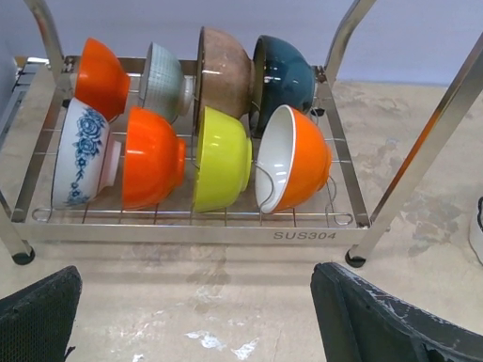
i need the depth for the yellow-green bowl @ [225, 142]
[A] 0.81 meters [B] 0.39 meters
B
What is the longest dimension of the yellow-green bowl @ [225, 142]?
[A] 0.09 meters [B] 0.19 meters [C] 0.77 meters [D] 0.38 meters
A
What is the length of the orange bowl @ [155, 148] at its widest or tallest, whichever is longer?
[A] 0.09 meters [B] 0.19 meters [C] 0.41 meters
A
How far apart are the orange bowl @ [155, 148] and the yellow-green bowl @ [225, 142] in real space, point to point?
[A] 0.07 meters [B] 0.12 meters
A
